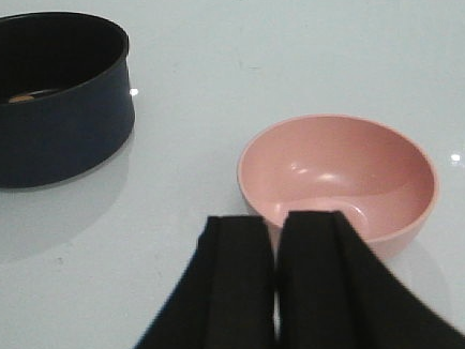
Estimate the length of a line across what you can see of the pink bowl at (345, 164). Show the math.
Physical size ≈ 13.0 cm
Opposite edges: (239, 162), (434, 200)
Apparent size = √((434 - 239)² + (200 - 162)²) = 199 px
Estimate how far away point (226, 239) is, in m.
0.100
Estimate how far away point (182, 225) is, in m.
0.395
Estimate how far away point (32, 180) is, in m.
0.418
